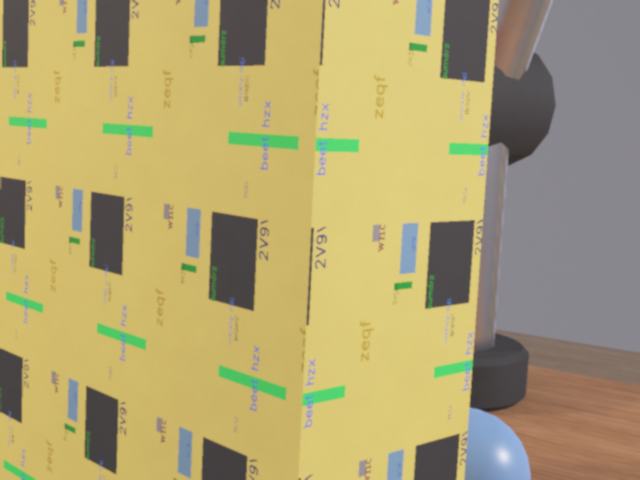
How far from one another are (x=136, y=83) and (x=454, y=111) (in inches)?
3.02

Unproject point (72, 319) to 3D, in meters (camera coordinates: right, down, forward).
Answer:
(-0.066, 0.021, 0.268)

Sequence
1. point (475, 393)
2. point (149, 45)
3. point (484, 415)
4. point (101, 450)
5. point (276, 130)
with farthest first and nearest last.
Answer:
1. point (475, 393)
2. point (484, 415)
3. point (101, 450)
4. point (149, 45)
5. point (276, 130)

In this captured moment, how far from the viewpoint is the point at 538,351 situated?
4.75 metres

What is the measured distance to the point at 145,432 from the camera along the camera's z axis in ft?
0.80

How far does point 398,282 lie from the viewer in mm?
217

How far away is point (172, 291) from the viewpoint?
0.765 ft

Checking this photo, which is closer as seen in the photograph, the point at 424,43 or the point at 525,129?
the point at 424,43

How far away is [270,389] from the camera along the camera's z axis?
0.685ft

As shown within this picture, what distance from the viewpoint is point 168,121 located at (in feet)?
0.76

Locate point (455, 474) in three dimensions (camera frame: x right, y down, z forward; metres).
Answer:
(0.033, 0.056, 0.240)

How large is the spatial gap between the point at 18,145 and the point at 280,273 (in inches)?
4.63

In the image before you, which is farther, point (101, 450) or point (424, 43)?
point (101, 450)

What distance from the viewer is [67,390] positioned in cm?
27.1

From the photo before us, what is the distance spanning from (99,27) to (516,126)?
0.42 m

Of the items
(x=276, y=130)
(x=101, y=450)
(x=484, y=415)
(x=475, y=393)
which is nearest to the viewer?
(x=276, y=130)

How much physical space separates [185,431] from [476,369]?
0.41 m

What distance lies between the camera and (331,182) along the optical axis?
20.0cm

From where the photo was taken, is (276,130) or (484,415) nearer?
(276,130)

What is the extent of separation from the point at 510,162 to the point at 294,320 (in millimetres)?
498

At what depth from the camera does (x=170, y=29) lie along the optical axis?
0.23 meters

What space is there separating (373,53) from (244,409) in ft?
0.26

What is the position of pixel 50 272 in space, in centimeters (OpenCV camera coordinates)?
(-7.4, 0.9, 27.5)
